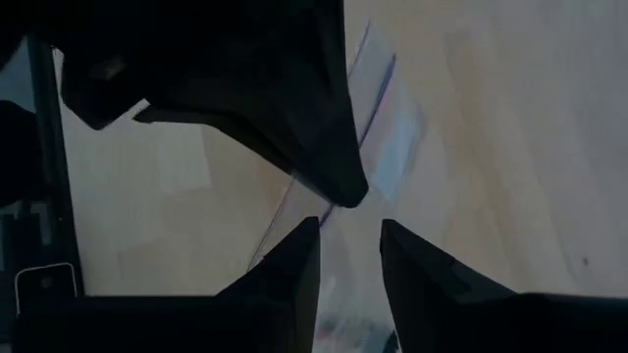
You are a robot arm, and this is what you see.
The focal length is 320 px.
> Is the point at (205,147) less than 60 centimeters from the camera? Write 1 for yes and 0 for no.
1
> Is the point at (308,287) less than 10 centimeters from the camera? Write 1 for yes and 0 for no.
1
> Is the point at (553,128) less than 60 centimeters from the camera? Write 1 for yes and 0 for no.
1
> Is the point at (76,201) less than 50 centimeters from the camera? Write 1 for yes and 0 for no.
1
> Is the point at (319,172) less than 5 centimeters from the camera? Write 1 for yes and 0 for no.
0
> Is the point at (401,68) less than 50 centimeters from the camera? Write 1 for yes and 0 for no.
1
